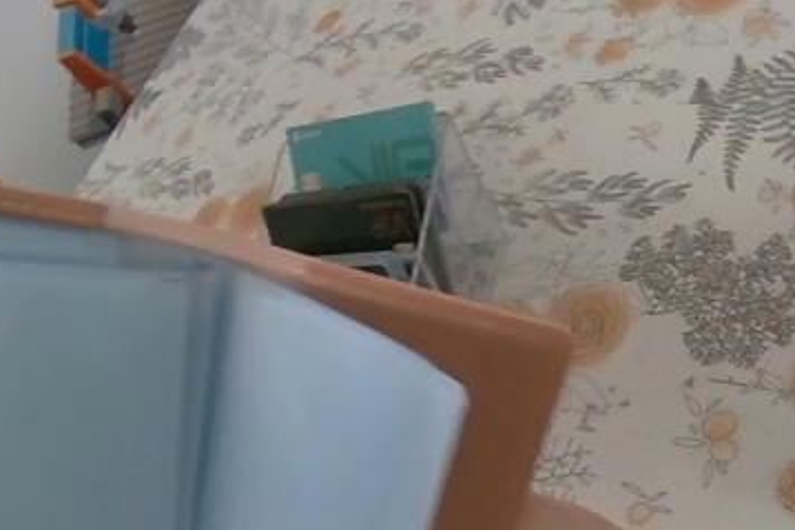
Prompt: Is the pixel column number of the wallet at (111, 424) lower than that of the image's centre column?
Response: yes

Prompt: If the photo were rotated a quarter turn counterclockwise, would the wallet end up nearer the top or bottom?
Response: bottom

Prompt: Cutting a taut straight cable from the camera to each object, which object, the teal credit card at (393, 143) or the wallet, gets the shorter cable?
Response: the wallet

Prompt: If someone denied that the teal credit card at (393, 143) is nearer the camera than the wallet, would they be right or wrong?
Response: right

